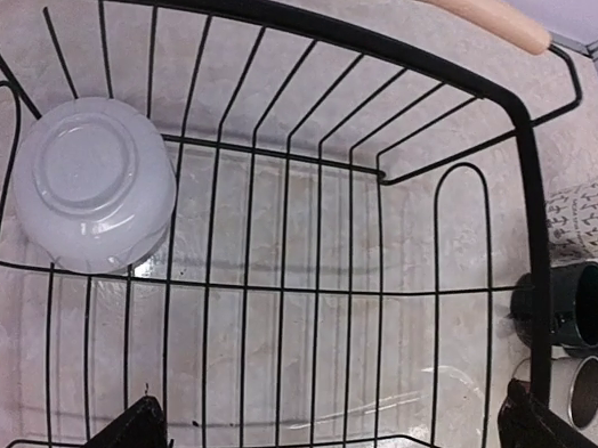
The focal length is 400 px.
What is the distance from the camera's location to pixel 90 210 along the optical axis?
0.192m

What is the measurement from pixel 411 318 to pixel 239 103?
0.767 ft

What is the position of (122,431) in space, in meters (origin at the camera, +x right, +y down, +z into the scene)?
(-0.041, 0.047, 0.077)

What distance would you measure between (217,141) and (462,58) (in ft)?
1.030

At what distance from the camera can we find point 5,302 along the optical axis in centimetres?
22.8

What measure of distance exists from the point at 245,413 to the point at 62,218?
18.7 cm

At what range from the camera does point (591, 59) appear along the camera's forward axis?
624mm

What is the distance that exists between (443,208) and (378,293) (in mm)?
111

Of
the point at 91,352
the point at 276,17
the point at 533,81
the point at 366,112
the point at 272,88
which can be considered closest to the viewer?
the point at 276,17

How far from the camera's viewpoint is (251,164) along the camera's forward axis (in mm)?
309

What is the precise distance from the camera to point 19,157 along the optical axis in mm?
191

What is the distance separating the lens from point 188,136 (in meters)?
0.296

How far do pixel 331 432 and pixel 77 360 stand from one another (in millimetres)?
201

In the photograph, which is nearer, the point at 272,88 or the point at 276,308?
the point at 276,308

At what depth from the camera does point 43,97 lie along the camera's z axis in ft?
0.849

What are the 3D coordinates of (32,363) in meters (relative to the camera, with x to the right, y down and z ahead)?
(-0.187, 0.096, 0.228)

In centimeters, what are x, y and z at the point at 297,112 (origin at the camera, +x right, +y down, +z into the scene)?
(-0.2, -9.4, 33.2)

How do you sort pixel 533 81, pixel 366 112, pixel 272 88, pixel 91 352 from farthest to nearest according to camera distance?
pixel 533 81
pixel 366 112
pixel 272 88
pixel 91 352

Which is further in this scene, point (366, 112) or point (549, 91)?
point (549, 91)

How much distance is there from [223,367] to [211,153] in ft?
0.522

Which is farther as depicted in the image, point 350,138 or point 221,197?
point 350,138

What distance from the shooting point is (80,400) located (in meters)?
0.235

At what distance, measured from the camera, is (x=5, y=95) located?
24.7cm
